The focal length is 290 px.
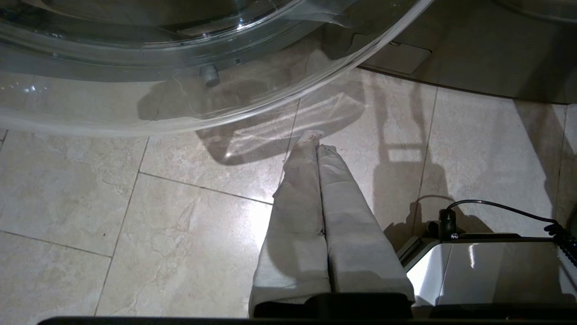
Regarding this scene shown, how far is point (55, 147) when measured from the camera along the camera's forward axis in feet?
2.31

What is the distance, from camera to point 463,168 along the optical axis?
0.72 metres

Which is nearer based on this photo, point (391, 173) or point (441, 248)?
point (441, 248)

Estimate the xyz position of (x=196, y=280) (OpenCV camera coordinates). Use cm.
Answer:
(-20.8, 25.9, 66.6)

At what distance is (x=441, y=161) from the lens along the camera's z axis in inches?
28.21

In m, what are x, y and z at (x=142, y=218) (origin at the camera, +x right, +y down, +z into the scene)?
(-0.340, 0.120, 0.683)

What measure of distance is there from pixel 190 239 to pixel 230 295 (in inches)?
6.15

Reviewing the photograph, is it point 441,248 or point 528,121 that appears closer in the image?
point 441,248

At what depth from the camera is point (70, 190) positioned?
69.1cm

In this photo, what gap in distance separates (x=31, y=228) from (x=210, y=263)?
427 millimetres

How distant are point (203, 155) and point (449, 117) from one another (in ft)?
2.01

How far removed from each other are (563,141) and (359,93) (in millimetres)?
526

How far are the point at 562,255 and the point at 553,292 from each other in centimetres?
5.7

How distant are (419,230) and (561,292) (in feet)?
0.90

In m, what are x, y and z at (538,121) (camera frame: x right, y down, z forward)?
(0.634, -0.114, 0.739)

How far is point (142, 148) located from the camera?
70.5 cm

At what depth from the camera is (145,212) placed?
685 millimetres

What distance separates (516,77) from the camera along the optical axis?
642 mm

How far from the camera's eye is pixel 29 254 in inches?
26.52

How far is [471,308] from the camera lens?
1.410 ft
